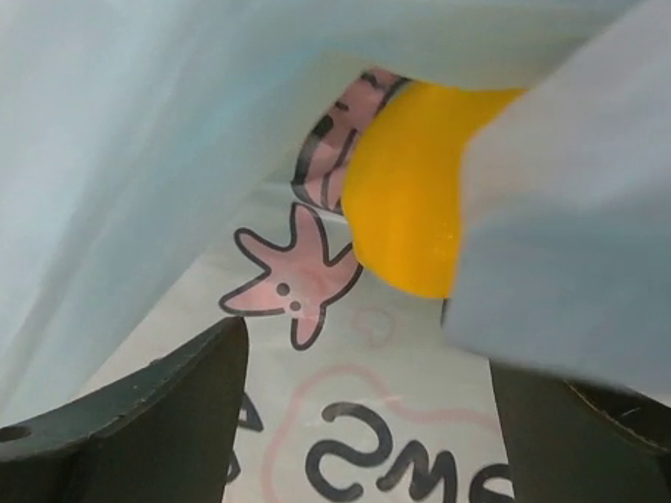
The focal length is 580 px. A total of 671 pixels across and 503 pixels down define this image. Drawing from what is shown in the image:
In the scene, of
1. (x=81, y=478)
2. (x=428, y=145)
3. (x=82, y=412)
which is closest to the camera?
(x=81, y=478)

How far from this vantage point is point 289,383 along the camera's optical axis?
0.225 meters

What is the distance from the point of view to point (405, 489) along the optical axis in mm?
216

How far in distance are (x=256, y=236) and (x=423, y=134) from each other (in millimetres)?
88

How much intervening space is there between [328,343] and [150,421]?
0.445 feet

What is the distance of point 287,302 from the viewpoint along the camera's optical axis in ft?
0.732

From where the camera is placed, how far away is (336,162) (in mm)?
208

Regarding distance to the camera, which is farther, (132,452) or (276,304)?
(276,304)

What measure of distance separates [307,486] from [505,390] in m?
0.121

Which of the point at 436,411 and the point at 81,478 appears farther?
the point at 436,411

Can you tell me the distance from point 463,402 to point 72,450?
0.541 ft

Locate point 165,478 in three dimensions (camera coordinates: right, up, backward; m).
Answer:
(-0.027, -0.037, -0.093)

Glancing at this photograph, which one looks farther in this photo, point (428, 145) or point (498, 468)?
point (498, 468)

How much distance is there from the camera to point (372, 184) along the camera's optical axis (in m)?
0.173

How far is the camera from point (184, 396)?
10.3cm

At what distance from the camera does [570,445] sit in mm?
88

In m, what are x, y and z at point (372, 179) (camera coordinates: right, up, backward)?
(0.011, 0.022, -0.173)

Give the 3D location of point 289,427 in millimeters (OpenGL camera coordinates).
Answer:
(-18, -69, -225)

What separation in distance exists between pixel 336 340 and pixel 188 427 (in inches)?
4.67

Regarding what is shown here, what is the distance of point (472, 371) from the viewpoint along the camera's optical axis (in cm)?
20.9

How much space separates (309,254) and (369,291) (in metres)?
0.027

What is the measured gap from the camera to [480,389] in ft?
0.685

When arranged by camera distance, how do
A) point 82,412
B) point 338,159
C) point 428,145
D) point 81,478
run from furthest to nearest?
point 338,159 > point 428,145 > point 82,412 > point 81,478
